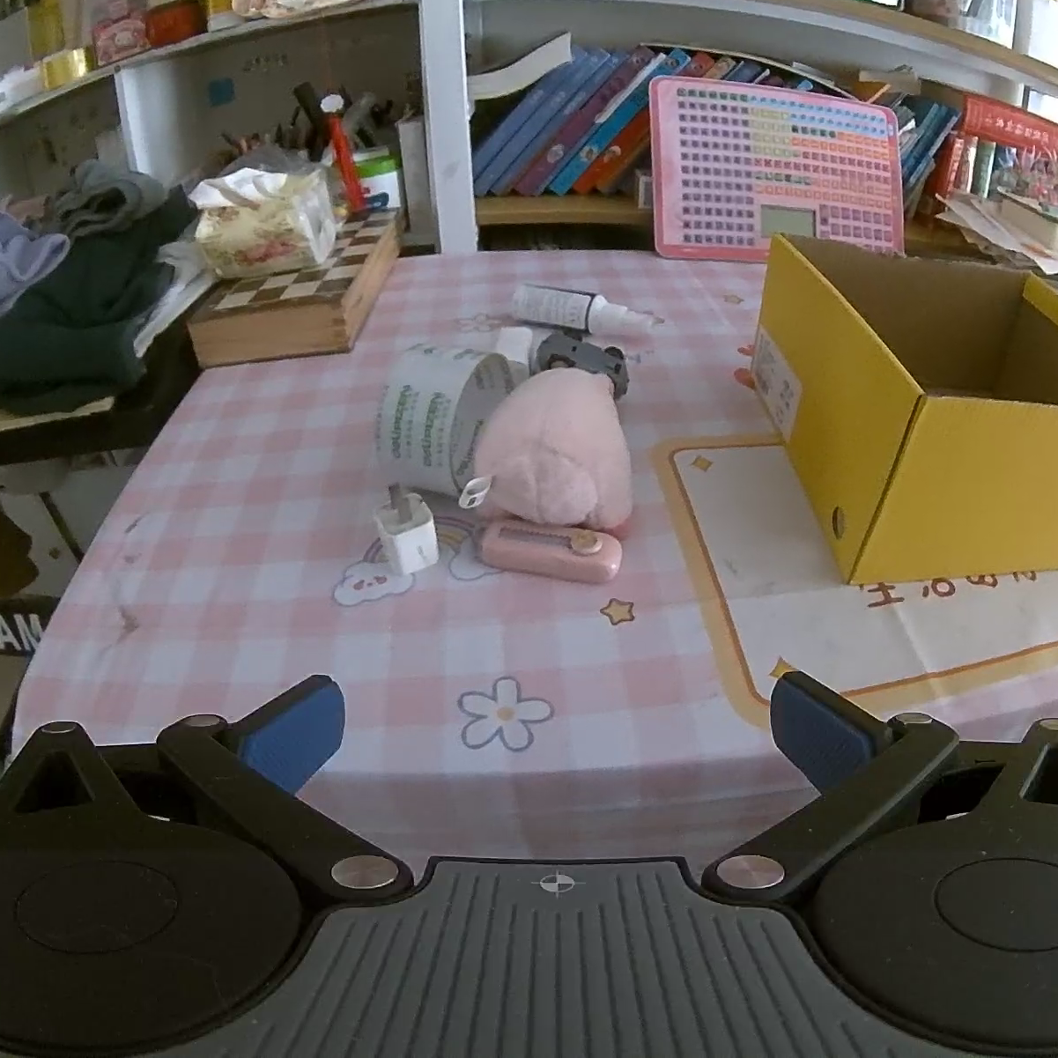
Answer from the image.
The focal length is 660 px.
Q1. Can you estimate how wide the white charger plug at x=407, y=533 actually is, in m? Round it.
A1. 0.03 m.

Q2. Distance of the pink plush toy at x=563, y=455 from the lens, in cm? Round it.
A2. 31 cm.

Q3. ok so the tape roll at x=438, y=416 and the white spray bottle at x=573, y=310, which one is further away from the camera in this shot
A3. The white spray bottle.

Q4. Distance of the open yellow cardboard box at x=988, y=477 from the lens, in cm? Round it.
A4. 27 cm.

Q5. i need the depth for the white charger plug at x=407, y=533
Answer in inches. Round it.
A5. 12 in.

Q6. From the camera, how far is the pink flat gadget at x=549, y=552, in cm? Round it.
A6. 32 cm.

